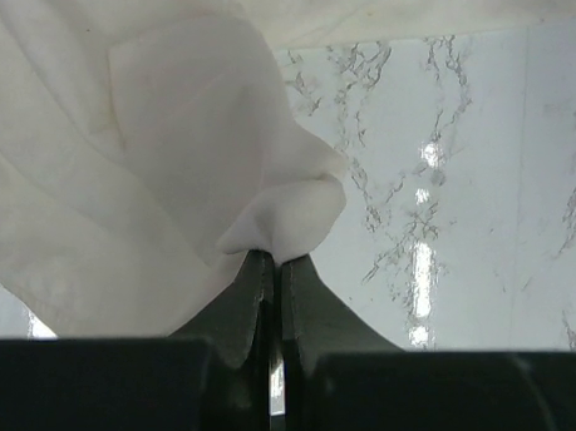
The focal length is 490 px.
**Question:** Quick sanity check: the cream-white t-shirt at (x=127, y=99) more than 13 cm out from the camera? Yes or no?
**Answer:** yes

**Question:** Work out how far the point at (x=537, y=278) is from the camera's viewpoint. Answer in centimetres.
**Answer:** I'd say 41.5 cm.

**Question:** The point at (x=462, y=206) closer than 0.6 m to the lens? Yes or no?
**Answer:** yes

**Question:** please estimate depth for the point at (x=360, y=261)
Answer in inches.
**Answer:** That's 14.1 in.

